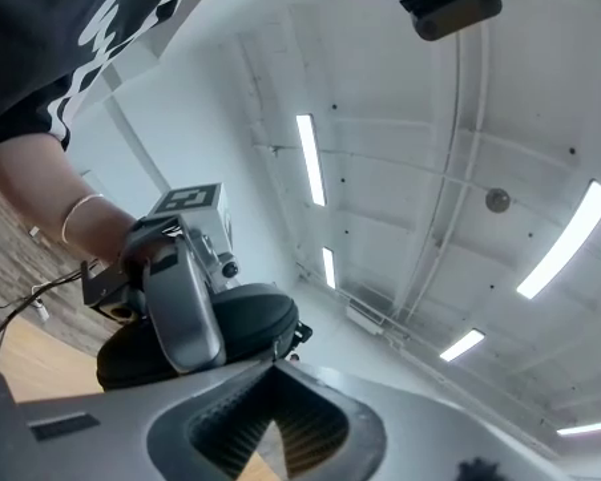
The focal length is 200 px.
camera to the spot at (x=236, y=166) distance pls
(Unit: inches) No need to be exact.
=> 128 inches
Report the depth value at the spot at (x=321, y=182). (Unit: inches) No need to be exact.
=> 100 inches
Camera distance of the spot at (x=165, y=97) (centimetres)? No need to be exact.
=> 203 centimetres
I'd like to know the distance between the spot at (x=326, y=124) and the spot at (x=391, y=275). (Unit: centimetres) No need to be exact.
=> 283 centimetres
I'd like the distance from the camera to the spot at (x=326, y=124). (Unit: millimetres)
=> 2595 millimetres
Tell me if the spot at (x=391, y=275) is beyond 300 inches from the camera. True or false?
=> False
